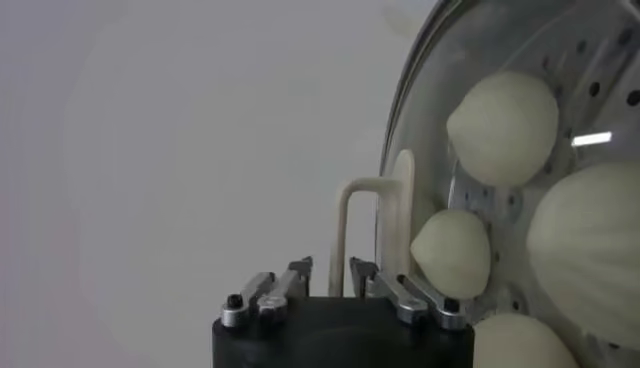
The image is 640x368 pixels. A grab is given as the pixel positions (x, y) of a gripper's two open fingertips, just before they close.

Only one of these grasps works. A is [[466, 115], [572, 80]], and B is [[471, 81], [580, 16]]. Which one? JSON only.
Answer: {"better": "A", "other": "misses"}

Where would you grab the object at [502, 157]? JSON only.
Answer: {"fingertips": [[502, 68], [509, 193]]}

